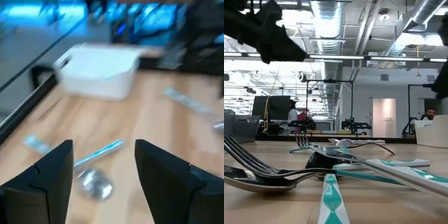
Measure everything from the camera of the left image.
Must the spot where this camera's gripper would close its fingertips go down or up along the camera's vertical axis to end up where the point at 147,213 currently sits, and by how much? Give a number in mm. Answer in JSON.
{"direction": "down", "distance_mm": 122}

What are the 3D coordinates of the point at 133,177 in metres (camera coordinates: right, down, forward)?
(0.034, 0.107, 0.335)

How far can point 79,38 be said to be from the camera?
3.331m

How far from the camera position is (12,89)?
6.968 ft

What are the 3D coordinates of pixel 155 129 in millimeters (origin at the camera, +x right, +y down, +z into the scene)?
(87, 35, 427)

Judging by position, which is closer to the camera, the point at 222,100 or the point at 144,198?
the point at 144,198

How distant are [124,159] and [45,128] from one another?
0.185 m

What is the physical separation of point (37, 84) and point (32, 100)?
0.411 feet

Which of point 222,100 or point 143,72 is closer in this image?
point 222,100

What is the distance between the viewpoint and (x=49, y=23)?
13.618 ft

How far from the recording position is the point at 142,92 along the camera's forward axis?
21.12 inches

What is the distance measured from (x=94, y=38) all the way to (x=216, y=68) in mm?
3024

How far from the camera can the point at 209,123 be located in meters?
0.442

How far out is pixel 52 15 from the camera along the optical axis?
4352 mm

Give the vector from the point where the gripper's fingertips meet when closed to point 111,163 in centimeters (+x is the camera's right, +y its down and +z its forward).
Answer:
(0.3, 7.1, 24.5)

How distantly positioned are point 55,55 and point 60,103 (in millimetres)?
2564

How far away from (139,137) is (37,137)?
0.209 m

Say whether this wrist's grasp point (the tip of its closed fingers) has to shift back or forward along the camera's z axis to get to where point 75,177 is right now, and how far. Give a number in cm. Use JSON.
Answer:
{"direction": "forward", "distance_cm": 22.2}

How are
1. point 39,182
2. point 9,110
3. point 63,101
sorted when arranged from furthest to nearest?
point 9,110 > point 63,101 > point 39,182

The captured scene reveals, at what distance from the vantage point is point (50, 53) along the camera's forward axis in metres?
2.905

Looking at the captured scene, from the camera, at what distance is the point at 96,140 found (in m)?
0.400

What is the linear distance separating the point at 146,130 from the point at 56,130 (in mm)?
188

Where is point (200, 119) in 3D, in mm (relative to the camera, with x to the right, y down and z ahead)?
(185, 17, 451)

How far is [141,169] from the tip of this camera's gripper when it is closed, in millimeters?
22

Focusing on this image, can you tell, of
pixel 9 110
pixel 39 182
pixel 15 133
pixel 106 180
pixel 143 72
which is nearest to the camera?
pixel 39 182

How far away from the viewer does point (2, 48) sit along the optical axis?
10.200 feet

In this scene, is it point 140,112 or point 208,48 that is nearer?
point 208,48
